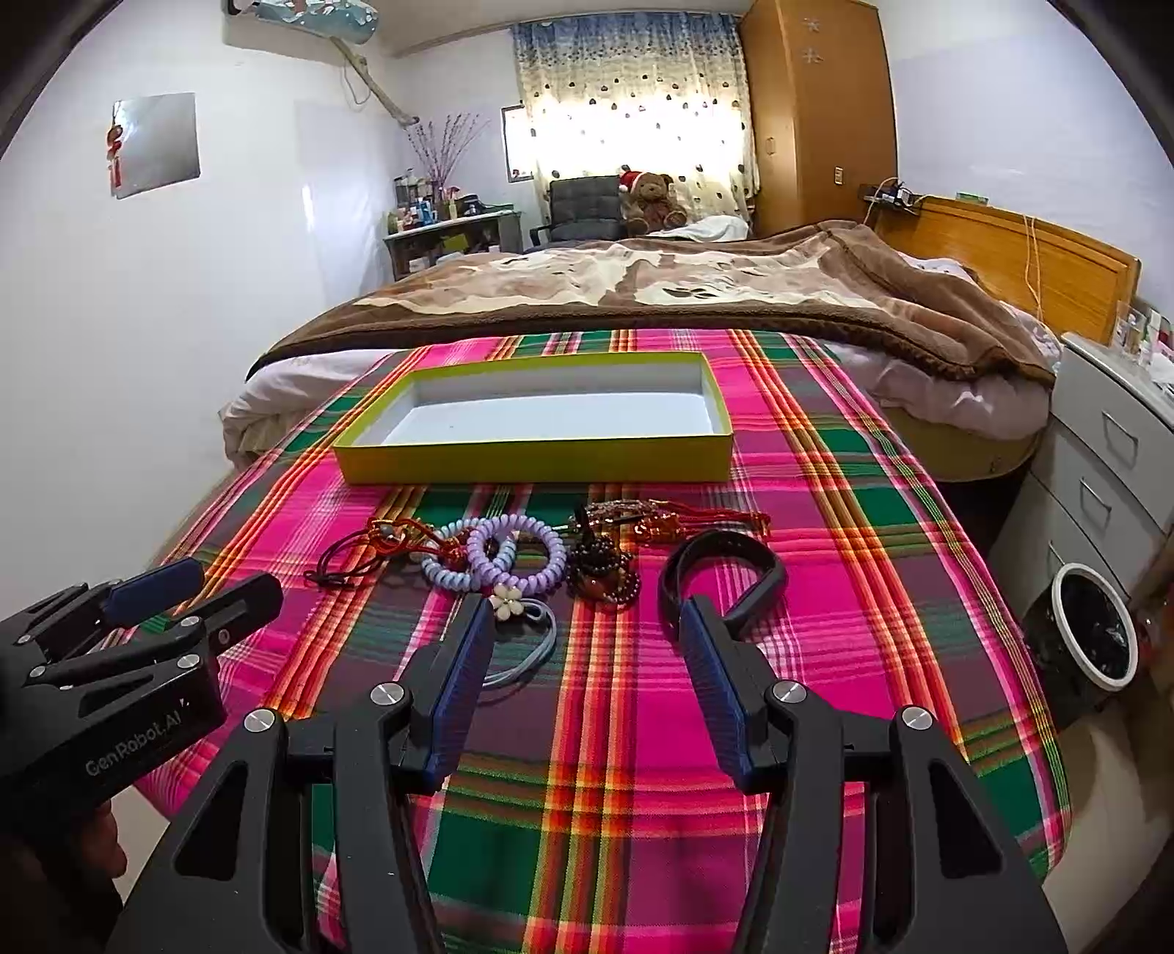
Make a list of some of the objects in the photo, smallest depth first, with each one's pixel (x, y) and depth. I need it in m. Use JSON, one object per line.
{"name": "black fitness wristband", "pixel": [757, 599], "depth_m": 0.179}
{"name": "purple spiral hair tie", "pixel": [544, 581], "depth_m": 0.215}
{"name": "green shallow box", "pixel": [653, 417], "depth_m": 0.349}
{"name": "brown blanket", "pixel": [837, 281], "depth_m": 1.136}
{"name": "brown teddy bear", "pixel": [649, 204], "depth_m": 2.214}
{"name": "black office chair", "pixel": [585, 208], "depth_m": 2.246}

